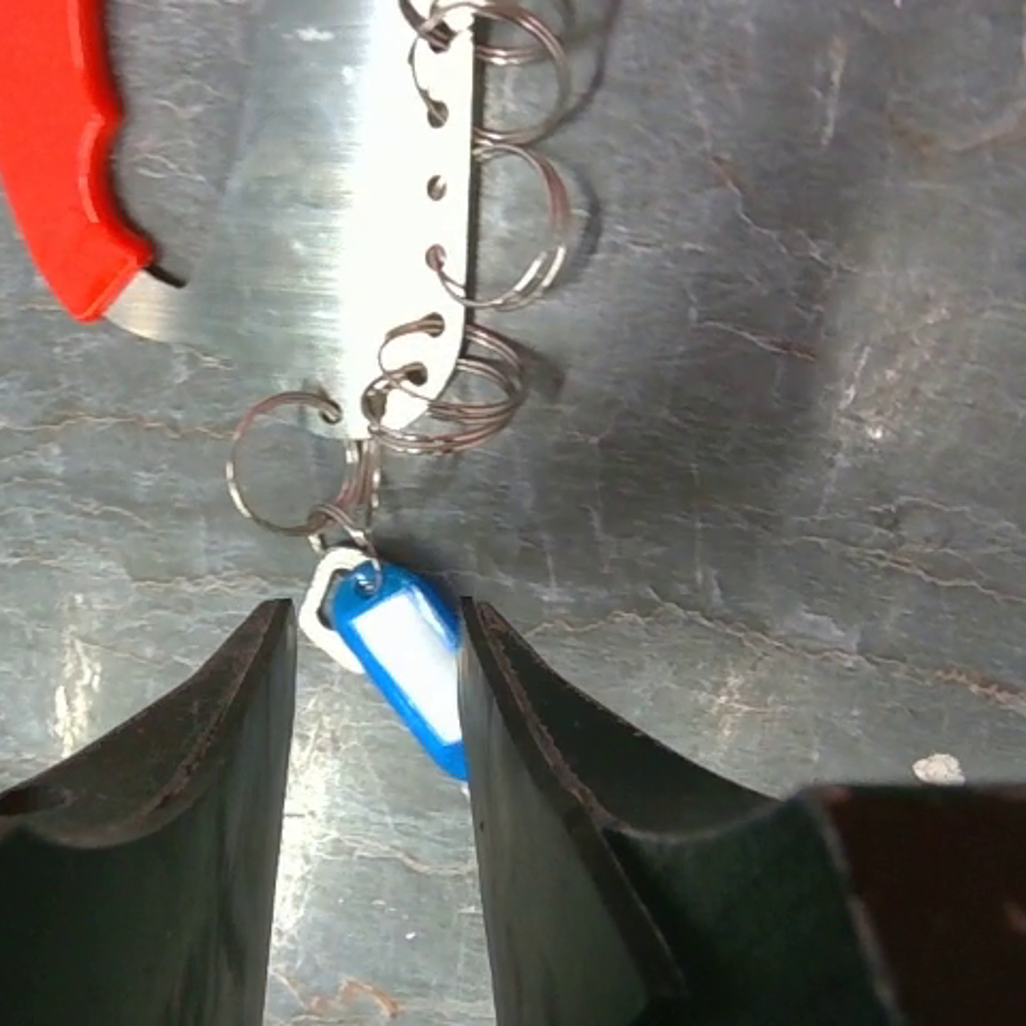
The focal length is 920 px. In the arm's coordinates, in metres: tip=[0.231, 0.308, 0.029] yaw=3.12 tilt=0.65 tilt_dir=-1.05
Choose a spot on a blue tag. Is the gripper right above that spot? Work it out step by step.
Blue tag: at (394, 618)
Going straight down, the gripper lands at: (405, 589)
Error right in the image ~ -0.003 m
Error up in the image ~ -0.006 m
Image right, in the arm's axes = (cos(yaw), sin(yaw)) = (cos(3.12), sin(3.12)) = (-1.000, 0.022)
Image up, in the arm's axes = (-sin(yaw), cos(yaw)) = (-0.022, -1.000)
Move = error right * image right + error up * image up = -0.003 * (-1.000, 0.022) + (-0.006) * (-0.022, -1.000) = (0.003, 0.006) m
Goal = tip + move = (0.231, 0.308) + (0.003, 0.006) = (0.234, 0.314) m
Distance to move = sqrt(0.003**2 + 0.006**2) = 0.007 m
Lined up (within 0.02 m)? 0.007 < 0.02, so yes
